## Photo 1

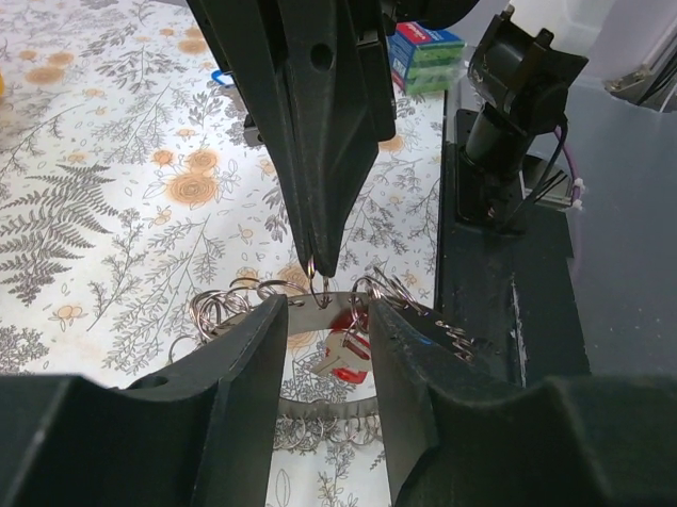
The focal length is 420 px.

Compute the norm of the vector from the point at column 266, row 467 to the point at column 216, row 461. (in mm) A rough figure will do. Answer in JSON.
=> {"estimate_mm": 53}
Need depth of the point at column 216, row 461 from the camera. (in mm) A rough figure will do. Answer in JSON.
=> {"estimate_mm": 62}
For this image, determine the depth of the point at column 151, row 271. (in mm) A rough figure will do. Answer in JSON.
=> {"estimate_mm": 329}
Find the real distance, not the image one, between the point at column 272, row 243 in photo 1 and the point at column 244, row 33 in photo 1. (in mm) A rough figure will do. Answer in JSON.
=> {"estimate_mm": 225}
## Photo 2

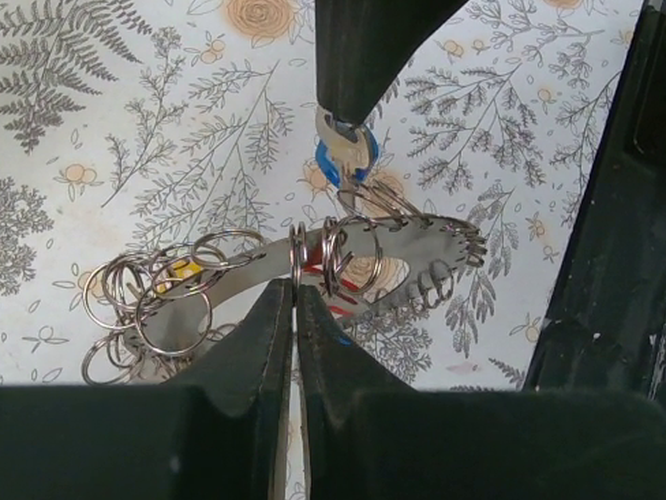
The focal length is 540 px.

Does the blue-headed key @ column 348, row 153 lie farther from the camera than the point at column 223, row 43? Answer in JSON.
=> {"estimate": false}
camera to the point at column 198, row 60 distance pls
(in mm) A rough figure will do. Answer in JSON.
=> {"estimate_mm": 313}
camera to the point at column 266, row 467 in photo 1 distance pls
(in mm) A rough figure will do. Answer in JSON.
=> {"estimate_mm": 109}
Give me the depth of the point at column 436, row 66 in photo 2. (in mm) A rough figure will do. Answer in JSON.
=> {"estimate_mm": 347}
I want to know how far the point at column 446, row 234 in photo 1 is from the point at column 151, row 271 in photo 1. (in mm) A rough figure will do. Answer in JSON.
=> {"estimate_mm": 261}
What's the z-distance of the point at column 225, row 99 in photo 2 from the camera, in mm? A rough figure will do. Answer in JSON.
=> {"estimate_mm": 310}
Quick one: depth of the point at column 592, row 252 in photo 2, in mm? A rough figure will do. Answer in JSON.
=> {"estimate_mm": 333}
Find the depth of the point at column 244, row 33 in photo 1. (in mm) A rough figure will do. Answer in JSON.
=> {"estimate_mm": 150}
